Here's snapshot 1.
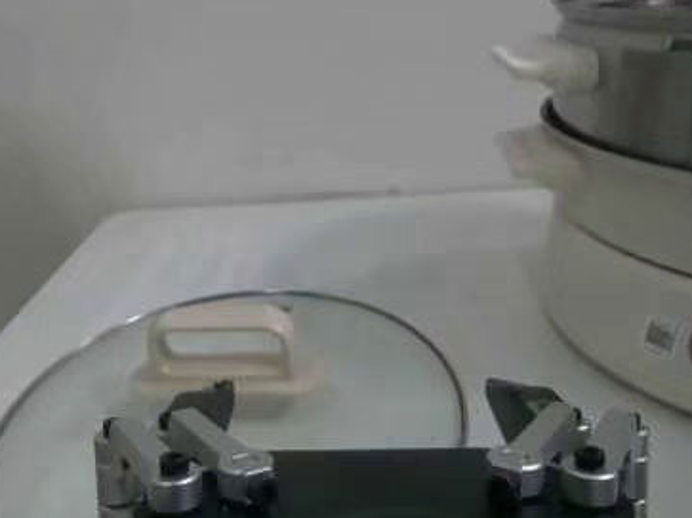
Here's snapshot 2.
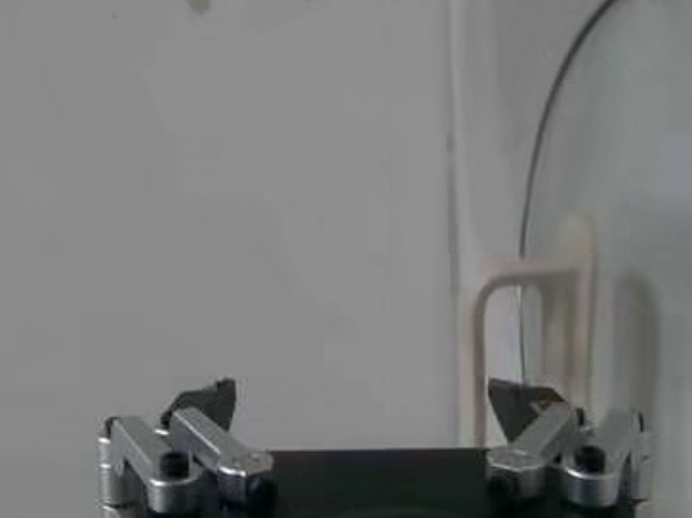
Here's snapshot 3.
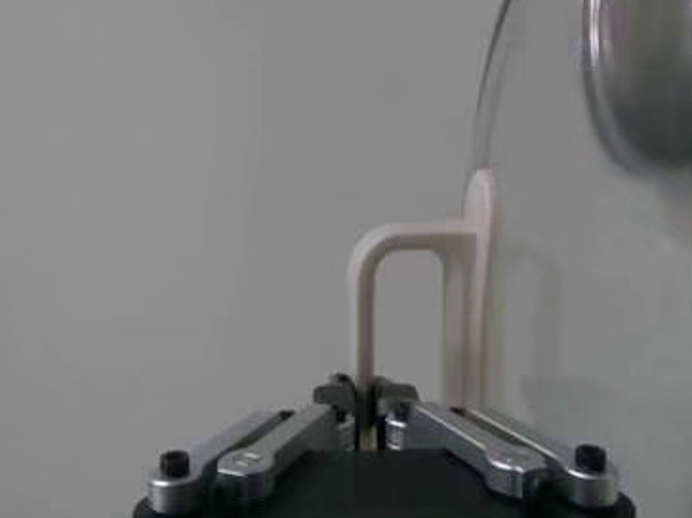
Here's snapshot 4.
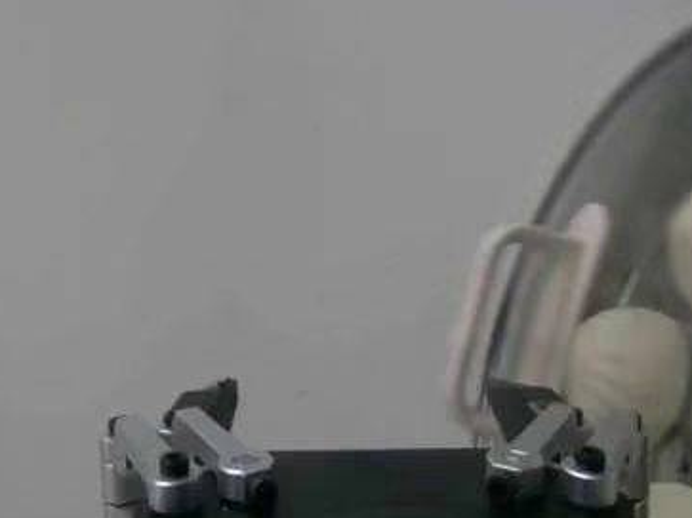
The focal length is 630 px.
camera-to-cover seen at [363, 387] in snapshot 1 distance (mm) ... 401
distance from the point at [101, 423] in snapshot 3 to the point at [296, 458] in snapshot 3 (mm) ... 492
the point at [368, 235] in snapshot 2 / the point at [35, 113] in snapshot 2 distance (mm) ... 341
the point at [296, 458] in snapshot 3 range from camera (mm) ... 175
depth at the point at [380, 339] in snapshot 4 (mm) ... 553
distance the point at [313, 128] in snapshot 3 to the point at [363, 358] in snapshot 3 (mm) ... 347
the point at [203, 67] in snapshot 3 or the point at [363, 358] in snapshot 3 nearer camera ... point at [363, 358] in snapshot 3
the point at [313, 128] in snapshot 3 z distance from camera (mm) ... 545
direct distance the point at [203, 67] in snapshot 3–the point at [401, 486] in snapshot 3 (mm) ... 465
